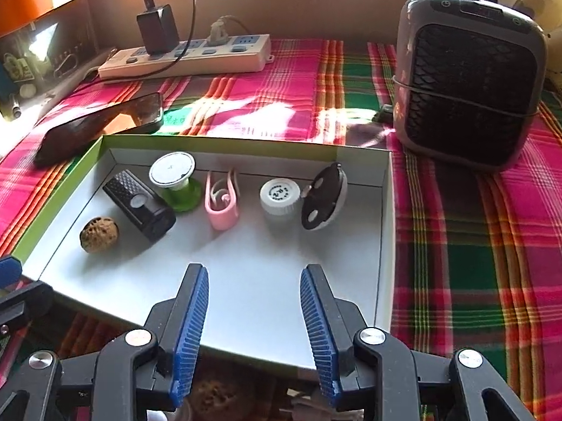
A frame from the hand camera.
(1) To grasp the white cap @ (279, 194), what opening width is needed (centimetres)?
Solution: around 2.6 centimetres
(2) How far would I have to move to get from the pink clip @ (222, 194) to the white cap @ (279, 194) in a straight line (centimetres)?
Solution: around 4.2 centimetres
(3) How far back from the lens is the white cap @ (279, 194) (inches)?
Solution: around 8.5 inches
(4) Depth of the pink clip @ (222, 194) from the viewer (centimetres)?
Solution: around 23.3 centimetres
